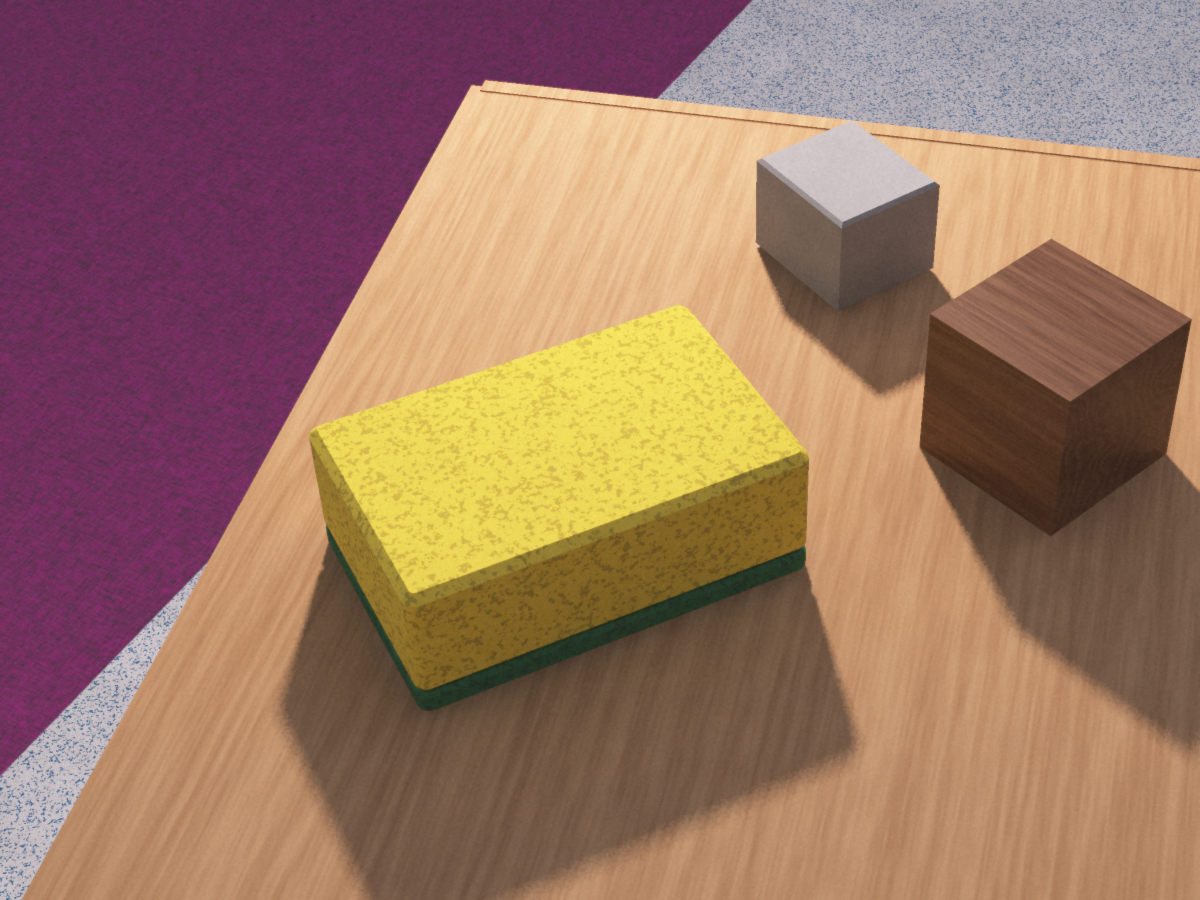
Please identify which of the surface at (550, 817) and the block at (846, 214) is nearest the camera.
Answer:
the surface at (550, 817)
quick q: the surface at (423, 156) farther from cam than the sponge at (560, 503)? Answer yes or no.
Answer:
yes
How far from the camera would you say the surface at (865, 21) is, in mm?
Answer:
1608 mm
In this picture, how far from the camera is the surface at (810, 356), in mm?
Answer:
533 mm
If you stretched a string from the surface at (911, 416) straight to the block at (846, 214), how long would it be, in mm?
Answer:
55 mm
